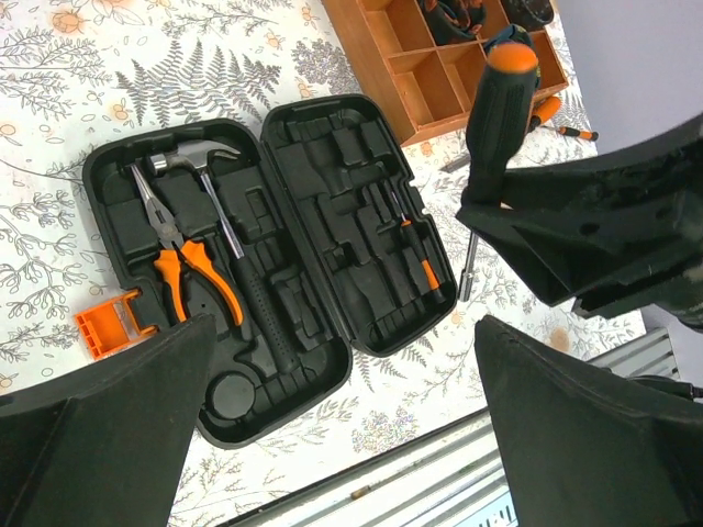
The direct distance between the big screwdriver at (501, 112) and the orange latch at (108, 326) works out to 29.7 centimeters.
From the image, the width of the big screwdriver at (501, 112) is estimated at 2.9 centimeters.
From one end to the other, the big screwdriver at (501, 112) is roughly 8.7 centimeters.
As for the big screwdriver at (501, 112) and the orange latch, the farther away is the orange latch.
